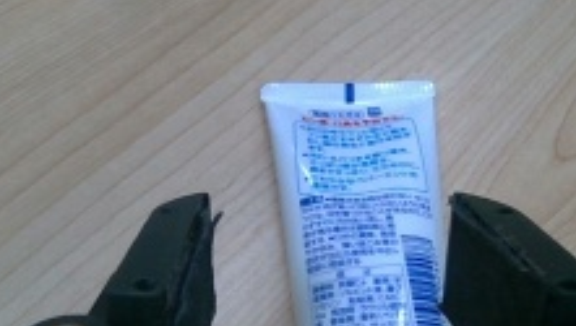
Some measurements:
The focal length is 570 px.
Where in the image can you see a glossy white plastic tube? Answer NOT_FOUND if you can't see it.

<371, 296>

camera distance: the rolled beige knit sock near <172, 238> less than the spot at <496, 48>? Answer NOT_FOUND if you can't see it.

NOT_FOUND

